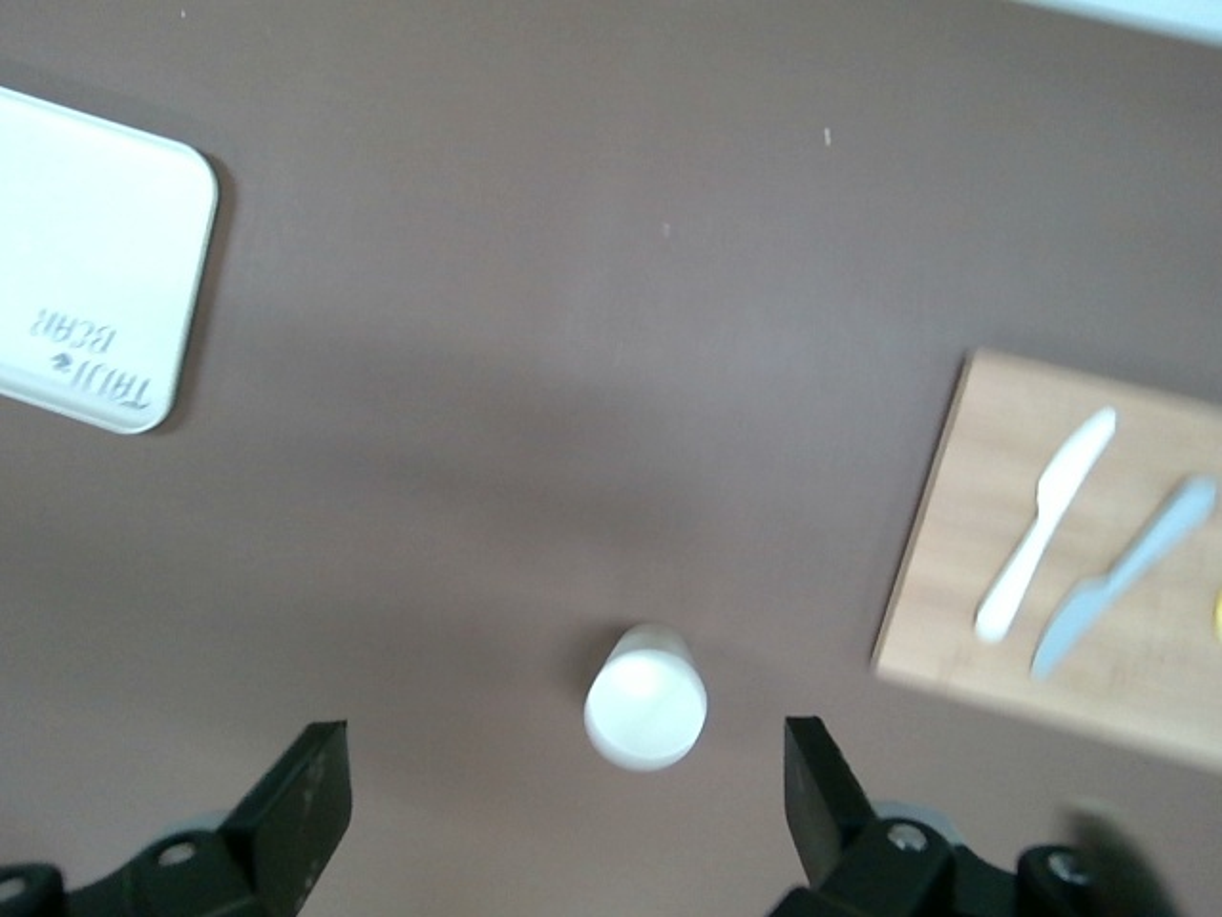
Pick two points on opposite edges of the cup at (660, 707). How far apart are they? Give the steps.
True size ≈ 7.8 cm
Edges: (599, 670), (702, 732)
Apparent size = sqrt((702 - 599)^2 + (732 - 670)^2) = 120 px
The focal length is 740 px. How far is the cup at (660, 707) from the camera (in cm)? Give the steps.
Distance = focal length * true size / apparent size = 740 * 7.8 / 120 = 48.1 cm
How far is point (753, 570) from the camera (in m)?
0.547
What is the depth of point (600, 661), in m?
0.564
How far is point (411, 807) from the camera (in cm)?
58.8
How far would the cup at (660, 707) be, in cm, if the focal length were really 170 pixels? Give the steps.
Distance = focal length * true size / apparent size = 170 * 7.8 / 120 = 11.1 cm
